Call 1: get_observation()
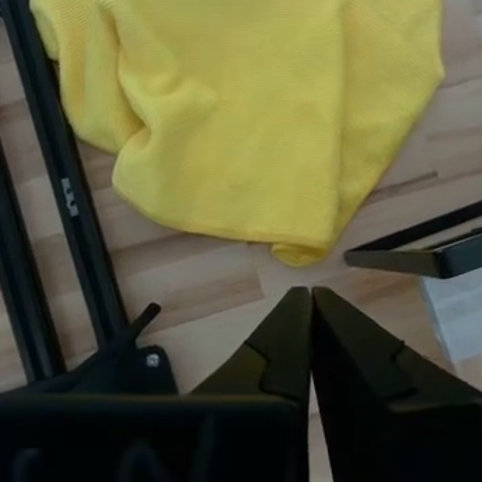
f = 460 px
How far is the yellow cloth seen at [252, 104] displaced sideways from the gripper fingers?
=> 2.4 centimetres to the left, more or less.
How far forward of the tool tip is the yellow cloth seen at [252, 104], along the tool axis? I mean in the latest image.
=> Close to 25.7 centimetres.
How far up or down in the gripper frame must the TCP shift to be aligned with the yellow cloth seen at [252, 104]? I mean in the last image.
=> A correction of 3.1 centimetres up.
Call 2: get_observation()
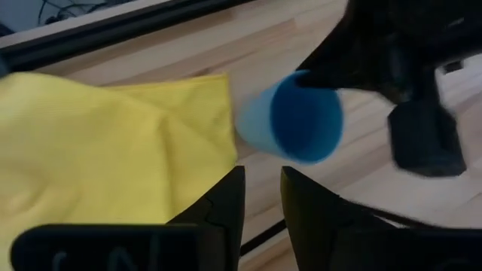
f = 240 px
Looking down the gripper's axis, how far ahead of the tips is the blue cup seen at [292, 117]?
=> Approx. 13.8 centimetres.
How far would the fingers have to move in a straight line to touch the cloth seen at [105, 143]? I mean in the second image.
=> Roughly 21.0 centimetres.
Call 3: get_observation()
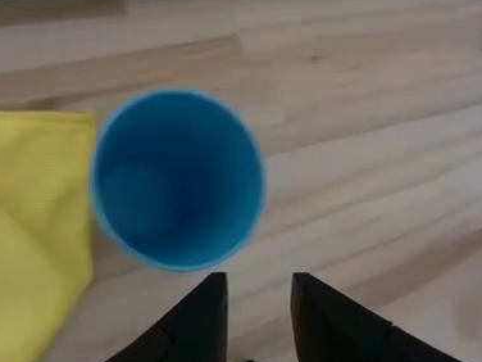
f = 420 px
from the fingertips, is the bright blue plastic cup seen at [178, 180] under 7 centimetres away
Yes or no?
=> No
